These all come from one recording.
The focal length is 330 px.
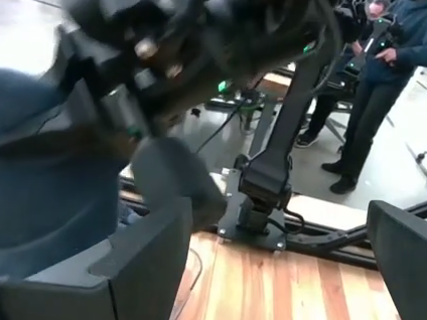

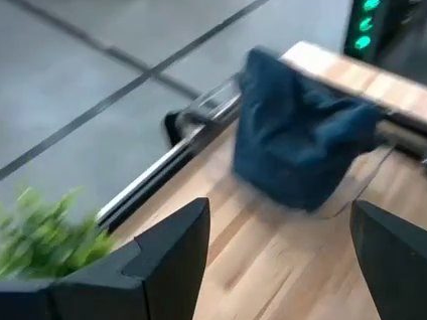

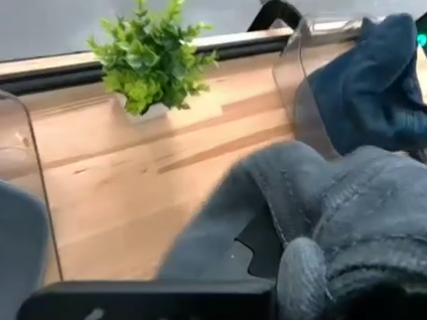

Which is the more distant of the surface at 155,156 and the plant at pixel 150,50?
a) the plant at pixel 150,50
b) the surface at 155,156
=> b) the surface at 155,156
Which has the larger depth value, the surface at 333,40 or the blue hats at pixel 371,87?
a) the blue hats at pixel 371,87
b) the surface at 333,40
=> b) the surface at 333,40
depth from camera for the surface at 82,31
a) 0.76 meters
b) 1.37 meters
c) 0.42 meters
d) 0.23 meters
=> b) 1.37 meters
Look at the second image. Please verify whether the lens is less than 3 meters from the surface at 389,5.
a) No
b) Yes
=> b) Yes
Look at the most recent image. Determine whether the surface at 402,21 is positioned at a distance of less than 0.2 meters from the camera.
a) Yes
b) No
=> b) No
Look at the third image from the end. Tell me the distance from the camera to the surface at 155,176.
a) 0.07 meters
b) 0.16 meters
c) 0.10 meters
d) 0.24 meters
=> b) 0.16 meters
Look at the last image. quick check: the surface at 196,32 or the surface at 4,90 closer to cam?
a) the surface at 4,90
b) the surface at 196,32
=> b) the surface at 196,32
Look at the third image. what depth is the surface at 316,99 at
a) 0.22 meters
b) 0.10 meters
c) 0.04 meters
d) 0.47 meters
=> d) 0.47 meters
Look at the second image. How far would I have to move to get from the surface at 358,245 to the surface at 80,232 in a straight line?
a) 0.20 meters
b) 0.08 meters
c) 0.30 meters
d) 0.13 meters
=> c) 0.30 meters
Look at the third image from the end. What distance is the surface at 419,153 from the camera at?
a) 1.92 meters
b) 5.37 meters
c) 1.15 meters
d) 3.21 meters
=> d) 3.21 meters
